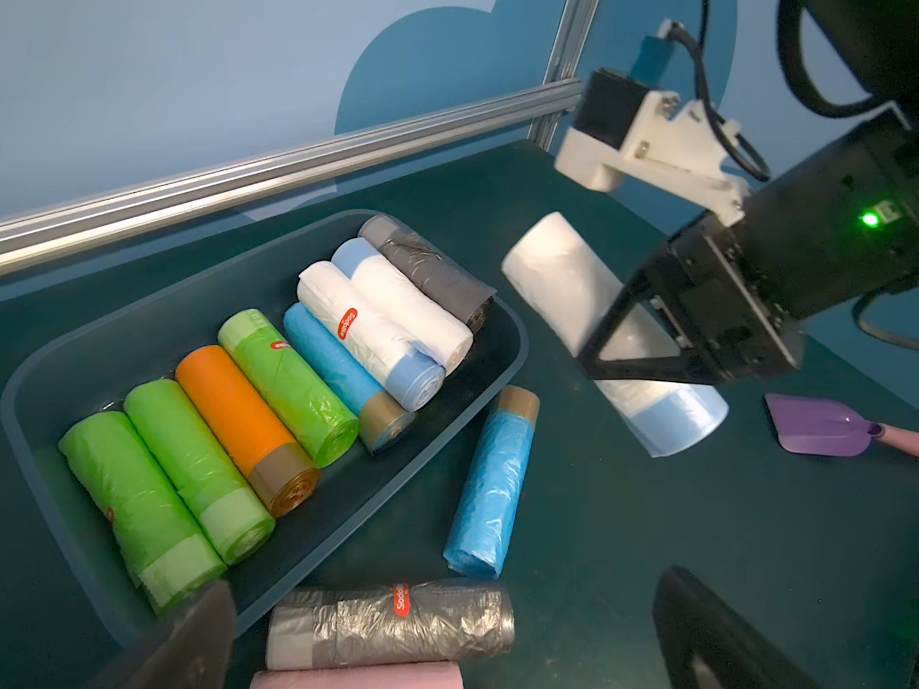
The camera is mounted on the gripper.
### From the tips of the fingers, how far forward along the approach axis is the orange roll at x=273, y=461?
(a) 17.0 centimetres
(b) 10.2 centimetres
(a) 17.0 centimetres

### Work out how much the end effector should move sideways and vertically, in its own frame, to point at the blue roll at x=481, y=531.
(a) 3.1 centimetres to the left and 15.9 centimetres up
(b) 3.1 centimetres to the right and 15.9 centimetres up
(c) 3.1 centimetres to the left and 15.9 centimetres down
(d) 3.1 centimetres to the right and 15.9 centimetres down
(d) 3.1 centimetres to the right and 15.9 centimetres down

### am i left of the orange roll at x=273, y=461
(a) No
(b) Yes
(a) No

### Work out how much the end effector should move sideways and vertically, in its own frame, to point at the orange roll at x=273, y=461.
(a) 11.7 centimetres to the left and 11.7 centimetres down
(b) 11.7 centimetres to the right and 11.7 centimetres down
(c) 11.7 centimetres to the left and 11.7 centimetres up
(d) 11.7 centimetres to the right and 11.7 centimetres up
(a) 11.7 centimetres to the left and 11.7 centimetres down

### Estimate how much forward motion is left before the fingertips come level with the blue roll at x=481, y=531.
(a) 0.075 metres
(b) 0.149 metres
(b) 0.149 metres

